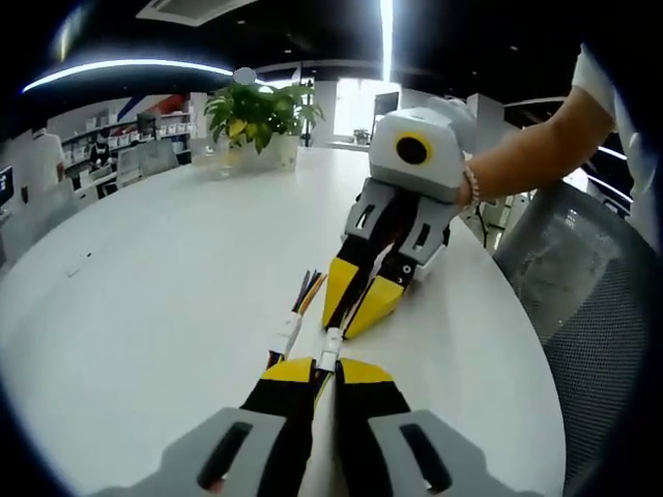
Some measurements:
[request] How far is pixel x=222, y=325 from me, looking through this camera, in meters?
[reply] 0.14 m.
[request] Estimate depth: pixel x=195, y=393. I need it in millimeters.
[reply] 92 mm.
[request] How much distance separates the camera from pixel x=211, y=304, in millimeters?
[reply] 156 mm.
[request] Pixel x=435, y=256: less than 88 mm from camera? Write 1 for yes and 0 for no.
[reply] 0
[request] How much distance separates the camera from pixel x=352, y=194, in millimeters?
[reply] 448 mm.
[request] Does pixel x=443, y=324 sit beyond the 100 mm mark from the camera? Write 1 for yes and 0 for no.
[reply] 1
